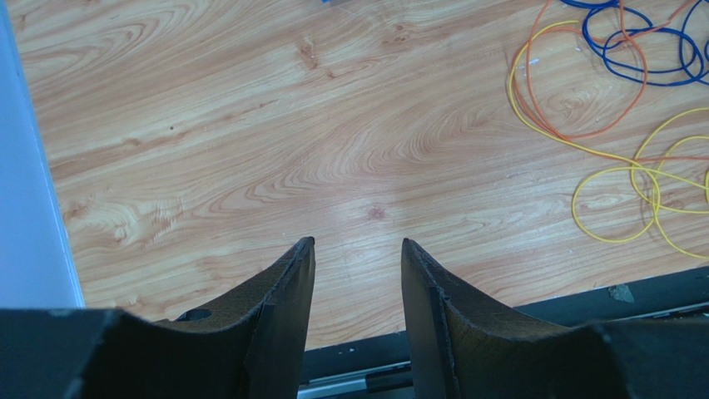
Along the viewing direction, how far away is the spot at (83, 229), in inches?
Its depth is about 15.7 inches.
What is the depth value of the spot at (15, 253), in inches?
Approximately 15.0 inches.
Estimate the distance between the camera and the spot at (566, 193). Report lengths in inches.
Around 12.6 inches.
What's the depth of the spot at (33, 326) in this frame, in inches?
Roughly 1.3 inches.
